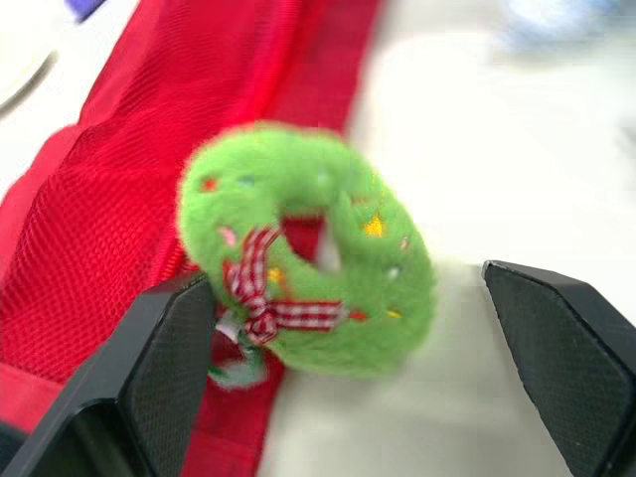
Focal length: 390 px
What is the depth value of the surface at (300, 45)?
16.8 centimetres
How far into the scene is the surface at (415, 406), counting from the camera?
9.0 centimetres
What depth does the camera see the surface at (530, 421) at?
8.0 centimetres
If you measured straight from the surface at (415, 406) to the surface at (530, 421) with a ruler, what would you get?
2.4 centimetres
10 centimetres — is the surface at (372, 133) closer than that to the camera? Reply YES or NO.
NO
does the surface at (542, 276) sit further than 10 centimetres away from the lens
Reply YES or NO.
NO
